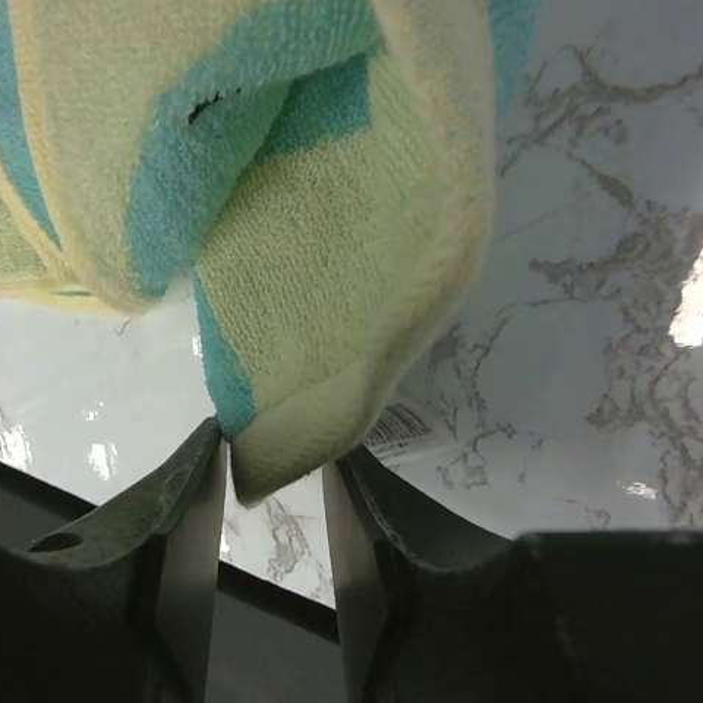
Operator: Sideways move to line up with the white barcode tag, please.
[1] left: 1.3 inches
[2] right: 1.3 inches
Robot: [2] right: 1.3 inches
Operator: How deep is the towel at <290, 153> relative to the fingertips, in the gripper's pointing direction?
[1] 1.0 inches
[2] 0.5 inches
Robot: [1] 1.0 inches
